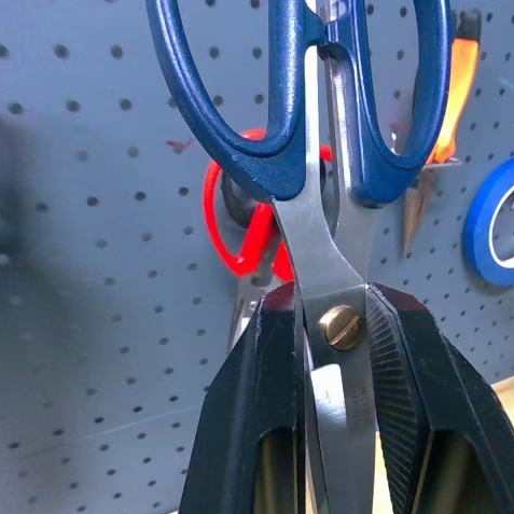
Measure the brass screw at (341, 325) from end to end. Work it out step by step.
Actual size ≈ 1.0 cm
Opposite edges: (327, 311), (357, 341)
Size in pixels = √((357 − 327)² + (341 − 311)²) = 42 px
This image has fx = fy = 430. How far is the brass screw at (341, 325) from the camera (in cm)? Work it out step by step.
Depth = focal length × actual size ÷ size in pixels = 430 × 1.0 ÷ 42 = 10.2 cm
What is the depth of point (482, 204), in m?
0.33
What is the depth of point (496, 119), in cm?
31.4
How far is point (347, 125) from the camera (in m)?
0.10
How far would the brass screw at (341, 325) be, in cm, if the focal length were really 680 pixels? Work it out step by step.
Depth = focal length × actual size ÷ size in pixels = 680 × 1.0 ÷ 42 = 16.2 cm
